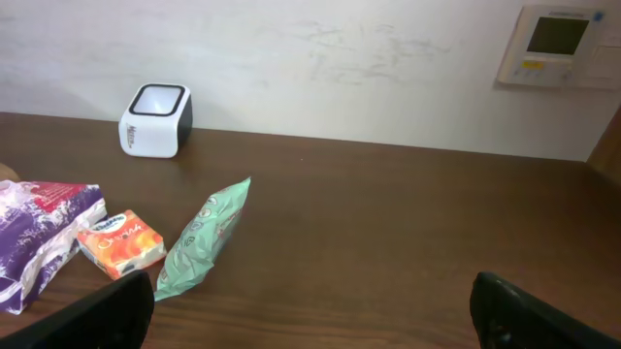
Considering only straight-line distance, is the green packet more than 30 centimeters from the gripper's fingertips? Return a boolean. false
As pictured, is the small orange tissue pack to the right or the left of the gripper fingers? left
